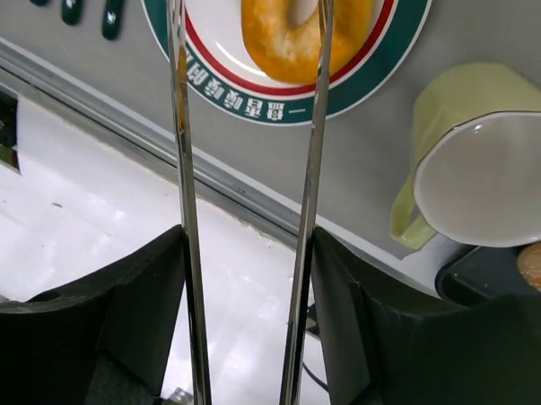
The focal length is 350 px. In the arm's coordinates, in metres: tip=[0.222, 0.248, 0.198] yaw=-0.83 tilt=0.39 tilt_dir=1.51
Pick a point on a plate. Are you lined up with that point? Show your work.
Plate: pixel (224, 75)
Where the gripper would land: (312, 102)
Offset right in the image ≈ -0.074 m
Offset up in the image ≈ 0.014 m
Image right, in the arm's axes = (cos(yaw), sin(yaw)) = (cos(-0.83), sin(-0.83)) = (0.675, -0.738)
Image up, in the arm's axes = (-sin(yaw), cos(yaw)) = (0.738, 0.675)
Move = offset right × image right + offset up × image up = -0.074 × (0.675, -0.738) + 0.014 × (0.738, 0.675) = (-0.040, 0.064) m
Goal = tip + move = (0.222, 0.248) + (-0.040, 0.064) = (0.182, 0.312) m
Distance to move = √((-0.040)² + 0.064²) = 0.075 m
Lined up (within 0.02 m)? 0.075 ≥ 0.02, so no
